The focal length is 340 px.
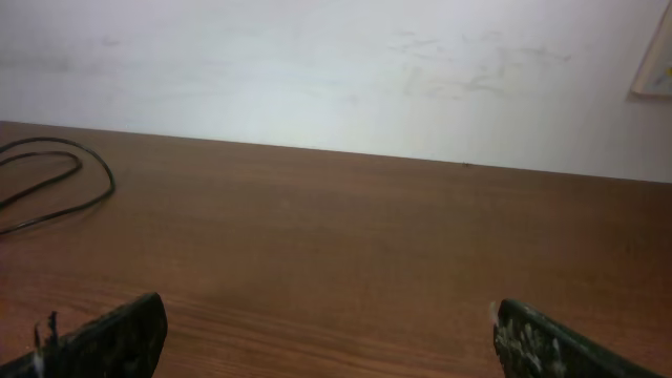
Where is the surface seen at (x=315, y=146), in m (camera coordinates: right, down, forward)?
(-0.033, -0.078, 0.648)

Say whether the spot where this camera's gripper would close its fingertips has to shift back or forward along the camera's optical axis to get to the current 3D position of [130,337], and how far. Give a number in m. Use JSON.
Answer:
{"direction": "back", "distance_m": 0.017}

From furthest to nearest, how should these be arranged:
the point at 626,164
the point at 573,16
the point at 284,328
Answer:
the point at 626,164 > the point at 573,16 > the point at 284,328

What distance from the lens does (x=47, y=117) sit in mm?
729

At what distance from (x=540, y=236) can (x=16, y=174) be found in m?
0.77

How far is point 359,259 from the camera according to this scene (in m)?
0.38

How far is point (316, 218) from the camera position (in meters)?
0.45

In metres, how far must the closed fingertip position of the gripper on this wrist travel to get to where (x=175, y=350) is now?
0.24

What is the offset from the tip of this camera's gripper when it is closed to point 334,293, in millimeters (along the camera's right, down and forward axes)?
(2, 69, 239)

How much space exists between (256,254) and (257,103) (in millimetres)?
342

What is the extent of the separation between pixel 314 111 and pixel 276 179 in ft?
0.51

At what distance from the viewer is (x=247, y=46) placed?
58.4 cm

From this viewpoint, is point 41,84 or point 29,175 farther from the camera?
point 41,84

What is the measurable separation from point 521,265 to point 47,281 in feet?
1.62

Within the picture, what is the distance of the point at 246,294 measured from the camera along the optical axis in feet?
1.08

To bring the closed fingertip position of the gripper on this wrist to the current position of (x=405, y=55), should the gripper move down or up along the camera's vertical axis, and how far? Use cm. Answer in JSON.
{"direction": "up", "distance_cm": 24.8}

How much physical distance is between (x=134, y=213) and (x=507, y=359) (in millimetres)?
470

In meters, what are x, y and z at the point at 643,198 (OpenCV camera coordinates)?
(0.472, 0.017, 0.513)

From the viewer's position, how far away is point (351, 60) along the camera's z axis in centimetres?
56.4

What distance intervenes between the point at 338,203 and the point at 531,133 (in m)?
0.35

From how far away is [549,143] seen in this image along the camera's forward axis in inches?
22.32

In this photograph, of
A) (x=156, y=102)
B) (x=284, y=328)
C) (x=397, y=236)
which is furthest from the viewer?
(x=156, y=102)

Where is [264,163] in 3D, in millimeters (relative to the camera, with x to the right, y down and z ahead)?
(-120, -43, 592)

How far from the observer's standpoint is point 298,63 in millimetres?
582

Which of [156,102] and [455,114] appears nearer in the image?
[455,114]

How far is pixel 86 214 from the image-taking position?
0.44m

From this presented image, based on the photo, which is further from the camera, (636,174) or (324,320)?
(636,174)
